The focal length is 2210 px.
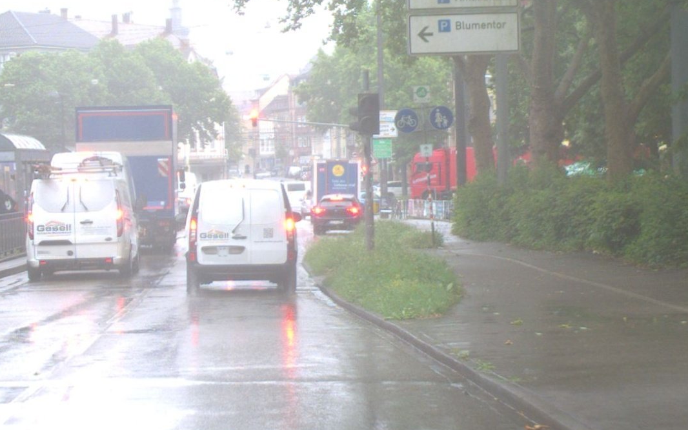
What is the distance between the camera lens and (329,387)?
118 feet

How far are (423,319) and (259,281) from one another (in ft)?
35.8

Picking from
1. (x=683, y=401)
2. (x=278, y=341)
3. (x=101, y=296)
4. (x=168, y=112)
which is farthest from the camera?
(x=168, y=112)

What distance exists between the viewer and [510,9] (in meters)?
36.0

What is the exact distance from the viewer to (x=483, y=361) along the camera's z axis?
18.5 m

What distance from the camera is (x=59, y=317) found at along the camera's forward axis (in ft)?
135

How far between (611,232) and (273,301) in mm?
9818

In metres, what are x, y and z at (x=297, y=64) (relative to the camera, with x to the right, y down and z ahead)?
(-0.76, -2.43, 36.07)

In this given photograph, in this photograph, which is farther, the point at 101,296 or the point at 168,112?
the point at 168,112

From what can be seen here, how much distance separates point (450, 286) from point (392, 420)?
9.73 meters

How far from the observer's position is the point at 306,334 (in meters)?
34.2

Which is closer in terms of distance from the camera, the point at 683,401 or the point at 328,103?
the point at 683,401

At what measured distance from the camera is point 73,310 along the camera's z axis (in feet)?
135

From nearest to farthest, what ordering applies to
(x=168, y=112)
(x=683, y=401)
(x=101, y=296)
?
(x=683, y=401) < (x=101, y=296) < (x=168, y=112)

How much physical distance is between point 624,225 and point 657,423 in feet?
86.0

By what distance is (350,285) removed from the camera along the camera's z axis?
34.9 m

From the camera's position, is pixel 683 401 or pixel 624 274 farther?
pixel 624 274

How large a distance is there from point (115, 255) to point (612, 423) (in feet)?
91.9

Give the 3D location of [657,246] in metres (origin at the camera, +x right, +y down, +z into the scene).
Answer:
(5.02, 0.50, 35.53)

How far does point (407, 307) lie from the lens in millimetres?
25866

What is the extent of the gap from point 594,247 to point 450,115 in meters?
9.86

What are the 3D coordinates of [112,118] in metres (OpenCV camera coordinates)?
(-6.02, -2.50, 57.47)

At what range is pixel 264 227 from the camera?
34.2 metres
